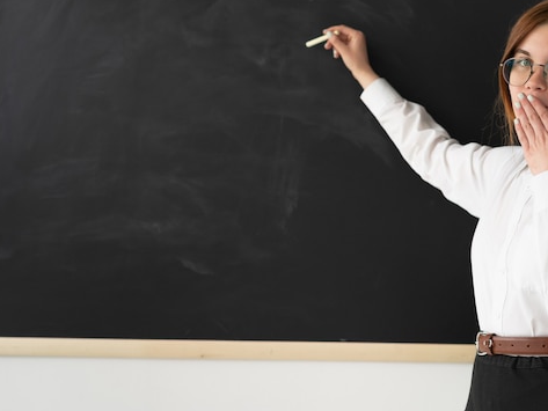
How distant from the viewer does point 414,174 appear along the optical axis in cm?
250

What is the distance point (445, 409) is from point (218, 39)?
126 cm

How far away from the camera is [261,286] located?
2.54 metres

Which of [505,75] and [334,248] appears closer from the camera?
[505,75]

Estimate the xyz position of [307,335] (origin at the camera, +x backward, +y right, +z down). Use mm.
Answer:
(-2521, 98, 378)

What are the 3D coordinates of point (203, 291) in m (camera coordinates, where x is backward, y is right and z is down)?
(-2.56, -0.21, 0.25)

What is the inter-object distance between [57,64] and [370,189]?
1013 millimetres

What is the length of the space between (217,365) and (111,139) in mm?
742

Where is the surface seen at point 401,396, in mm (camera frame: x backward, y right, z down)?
(-2483, 366, 550)

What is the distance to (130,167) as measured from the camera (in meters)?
2.59

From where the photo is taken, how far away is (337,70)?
8.27 ft

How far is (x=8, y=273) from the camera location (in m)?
2.63

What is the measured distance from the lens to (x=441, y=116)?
247 centimetres

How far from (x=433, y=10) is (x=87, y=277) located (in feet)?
4.21

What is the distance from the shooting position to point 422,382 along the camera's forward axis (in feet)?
8.13

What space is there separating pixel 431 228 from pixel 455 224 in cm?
7

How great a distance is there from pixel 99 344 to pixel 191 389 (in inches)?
12.0

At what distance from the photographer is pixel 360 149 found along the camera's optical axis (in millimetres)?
2512

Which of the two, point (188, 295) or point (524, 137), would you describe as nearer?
point (524, 137)

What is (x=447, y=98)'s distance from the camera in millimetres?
2474
